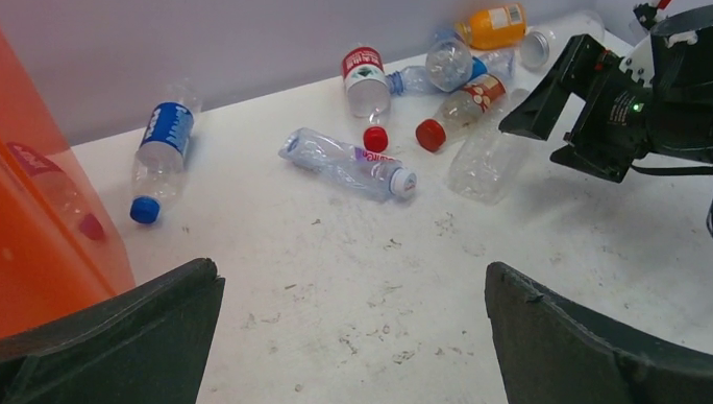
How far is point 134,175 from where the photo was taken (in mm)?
555

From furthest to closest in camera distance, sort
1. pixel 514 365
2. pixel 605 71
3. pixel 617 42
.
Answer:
pixel 617 42 → pixel 605 71 → pixel 514 365

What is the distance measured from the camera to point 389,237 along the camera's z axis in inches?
20.42

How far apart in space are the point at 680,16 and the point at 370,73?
1.258 feet

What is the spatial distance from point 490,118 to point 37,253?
20.36 inches

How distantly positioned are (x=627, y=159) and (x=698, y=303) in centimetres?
16.8

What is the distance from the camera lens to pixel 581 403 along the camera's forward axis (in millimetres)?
79

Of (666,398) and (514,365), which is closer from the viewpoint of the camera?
(666,398)

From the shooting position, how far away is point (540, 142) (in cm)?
62.1

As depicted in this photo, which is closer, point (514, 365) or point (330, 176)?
point (514, 365)

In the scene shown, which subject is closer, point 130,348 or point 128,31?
point 130,348

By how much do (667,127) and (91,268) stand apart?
456 millimetres

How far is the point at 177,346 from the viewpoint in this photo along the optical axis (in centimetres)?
11.6

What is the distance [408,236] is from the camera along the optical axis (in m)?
0.519

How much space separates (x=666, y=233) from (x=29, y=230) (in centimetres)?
60.0

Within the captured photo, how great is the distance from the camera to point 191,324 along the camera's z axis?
0.125 metres

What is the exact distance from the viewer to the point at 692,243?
1.629ft

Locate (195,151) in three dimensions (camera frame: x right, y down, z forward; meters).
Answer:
(-0.223, -0.069, 0.632)

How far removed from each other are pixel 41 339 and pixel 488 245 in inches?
18.61

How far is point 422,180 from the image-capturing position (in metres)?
0.581

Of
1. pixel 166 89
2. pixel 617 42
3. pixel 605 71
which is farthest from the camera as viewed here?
pixel 617 42

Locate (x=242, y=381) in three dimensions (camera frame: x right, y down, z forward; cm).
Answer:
(-10.5, 16.5, 41.1)

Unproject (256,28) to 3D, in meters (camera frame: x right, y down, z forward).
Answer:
(-0.143, -0.249, 0.659)
